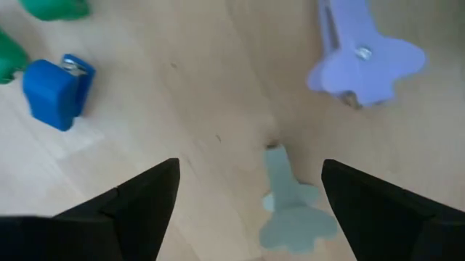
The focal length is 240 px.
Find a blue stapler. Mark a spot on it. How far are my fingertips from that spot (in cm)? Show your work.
Where the fingertips would meet: at (254, 170), depth ≈ 10.9 cm
Blue stapler: at (57, 84), depth ≈ 10.8 cm
Ahead = object depth - fingertip depth = 10.8 - 10.9 = -0.1 cm
Right of the fingertips ≈ -9.1 cm
Down from the fingertips ≈ -4.0 cm
Distance = √(ahead² + right² + down²) = √((-0.1)² + (-9.1)² + (-4.0)²) = 9.9 cm
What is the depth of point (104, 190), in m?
0.162
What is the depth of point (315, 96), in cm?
12.5
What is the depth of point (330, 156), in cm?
14.0
